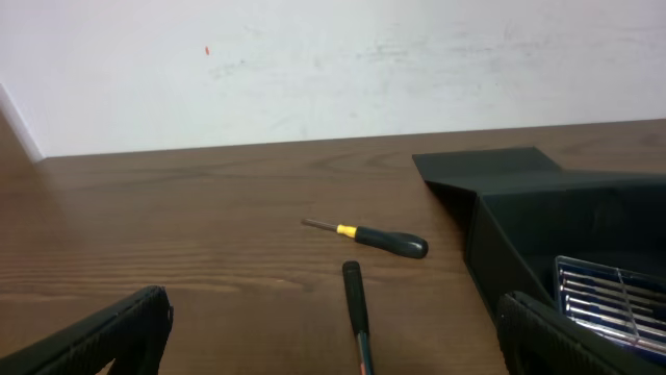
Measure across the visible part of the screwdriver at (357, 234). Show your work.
True size: about 14.6 cm
Edges: (304, 224), (427, 249)
Size in pixels = sqrt((427 - 304)^2 + (249 - 224)^2) = 126 px
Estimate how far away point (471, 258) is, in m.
0.32
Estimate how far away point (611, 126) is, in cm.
59.1
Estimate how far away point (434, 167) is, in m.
0.51
